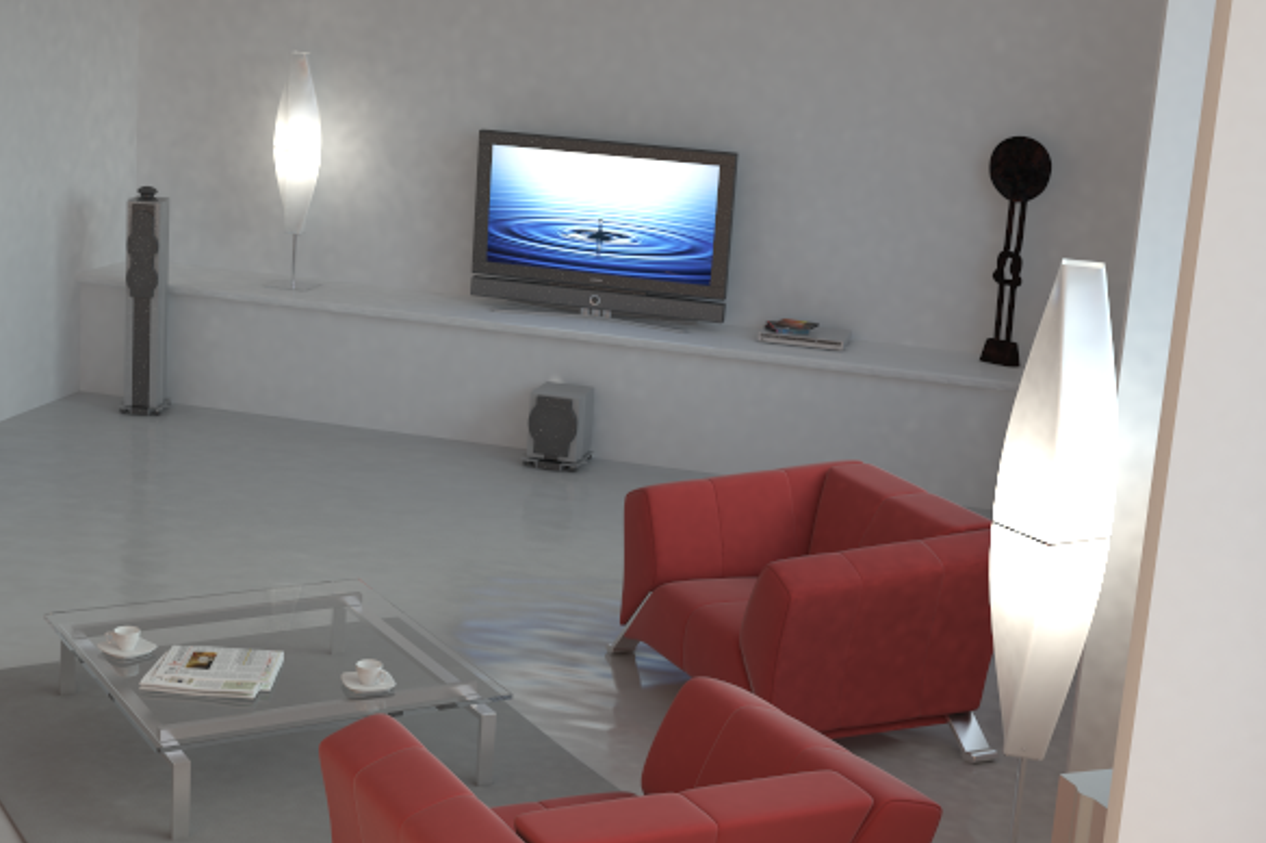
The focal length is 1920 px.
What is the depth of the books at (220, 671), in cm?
577.2
